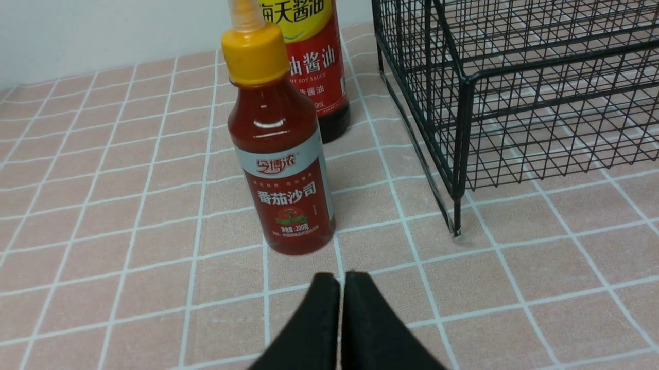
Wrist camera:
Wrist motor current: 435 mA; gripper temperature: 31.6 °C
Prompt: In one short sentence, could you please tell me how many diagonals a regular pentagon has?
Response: A regular pentagon has five diagonals.

Prompt: Is the distance from the camera to the spot at (302, 325) smaller than the distance from the camera to the spot at (568, 343)? True or false?
Response: True

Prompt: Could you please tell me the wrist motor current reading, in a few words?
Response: 435 mA

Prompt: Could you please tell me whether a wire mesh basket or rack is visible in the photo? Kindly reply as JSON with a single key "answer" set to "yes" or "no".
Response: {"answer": "yes"}

Prompt: The red-sauce bottle at (280, 153) is how far from the camera? No need to be exact.
Response: Around 25cm

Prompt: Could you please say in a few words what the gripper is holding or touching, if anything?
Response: Nothing at all

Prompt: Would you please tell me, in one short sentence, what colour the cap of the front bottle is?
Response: The cap of the front bottle is yellow.

